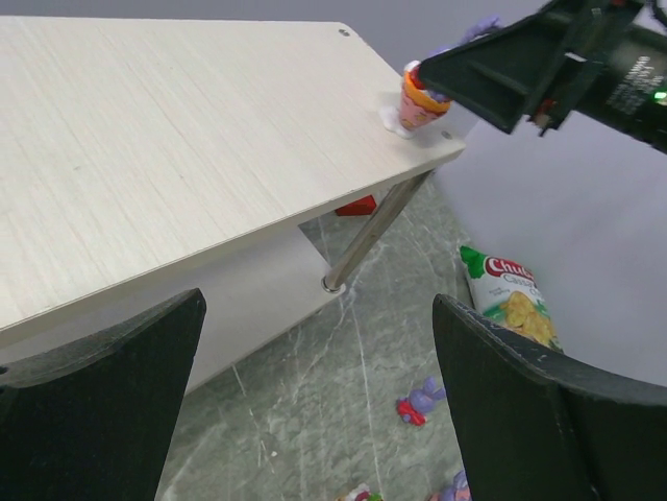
The point at <325, 253> is how far from the camera, in mm? A rough figure will do. Use a full sentence.

The distance from the camera to the point at <325, 253> is 716 millimeters.

Judging from the image, how far is the point at <549, 401> from the point at <293, 88>, in mm? A rough figure will do. Use a full sentence.

distance from the point at <549, 401> to the point at <293, 88> is roughly 312 millimeters

What's the distance to the point at <245, 371> from the camera position, in mm? A rough figure will do. Use a full sentence.

From the look of it, the point at <245, 371> is 539 millimeters from the camera.

What depth does the camera see the point at <211, 380> at, in mm? A rough figure will do. Use a full sentence.

From the viewpoint of this photo, the point at <211, 380> is 514 millimeters away.

Is the point at <293, 88> more in the foreground than the point at <450, 77>? Write 1 for yes and 0 for no.

0

